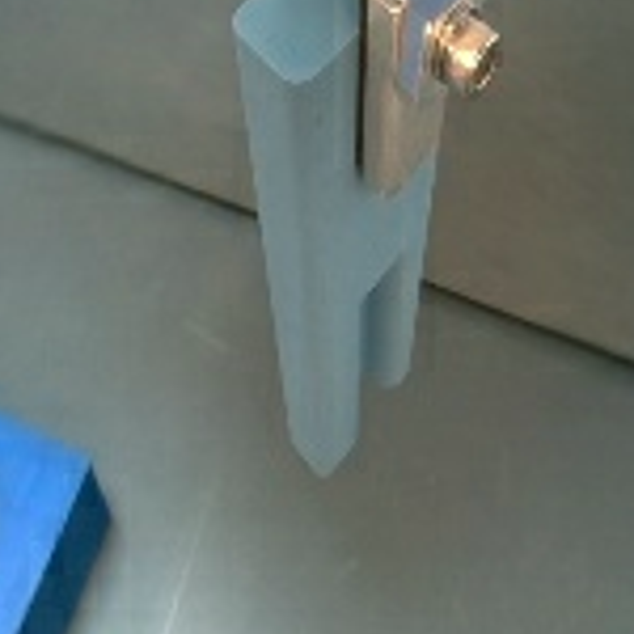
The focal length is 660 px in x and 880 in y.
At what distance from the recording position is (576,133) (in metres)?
0.357

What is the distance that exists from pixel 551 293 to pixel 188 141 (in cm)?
22.8

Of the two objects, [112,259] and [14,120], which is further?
[14,120]

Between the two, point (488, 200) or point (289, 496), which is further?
point (488, 200)

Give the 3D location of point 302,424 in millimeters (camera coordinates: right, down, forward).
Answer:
(-5, 27, 226)

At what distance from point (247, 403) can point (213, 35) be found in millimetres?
166

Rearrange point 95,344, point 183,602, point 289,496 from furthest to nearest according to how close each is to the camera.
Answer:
point 95,344 > point 289,496 > point 183,602

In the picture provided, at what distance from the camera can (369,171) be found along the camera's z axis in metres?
0.149

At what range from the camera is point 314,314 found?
0.179 meters

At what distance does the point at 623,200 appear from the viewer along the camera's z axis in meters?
0.359

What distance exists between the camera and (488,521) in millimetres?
343

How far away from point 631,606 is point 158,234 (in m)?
0.298

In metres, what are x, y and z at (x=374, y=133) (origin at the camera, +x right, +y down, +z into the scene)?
(0.012, -0.030, 0.142)

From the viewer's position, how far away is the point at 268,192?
0.510 ft

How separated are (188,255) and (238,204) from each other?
0.039 metres

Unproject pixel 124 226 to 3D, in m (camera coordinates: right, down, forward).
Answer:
(-0.118, -0.042, 0.404)

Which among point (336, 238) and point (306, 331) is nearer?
point (336, 238)

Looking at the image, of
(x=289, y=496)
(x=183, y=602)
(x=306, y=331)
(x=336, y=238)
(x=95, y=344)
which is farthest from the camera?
(x=95, y=344)

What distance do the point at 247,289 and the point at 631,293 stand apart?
0.219 m

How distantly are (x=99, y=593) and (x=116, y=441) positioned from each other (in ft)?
0.189

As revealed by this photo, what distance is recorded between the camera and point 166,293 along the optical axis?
0.387 metres

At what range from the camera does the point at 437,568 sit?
332 millimetres

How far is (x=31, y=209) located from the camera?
0.406 meters
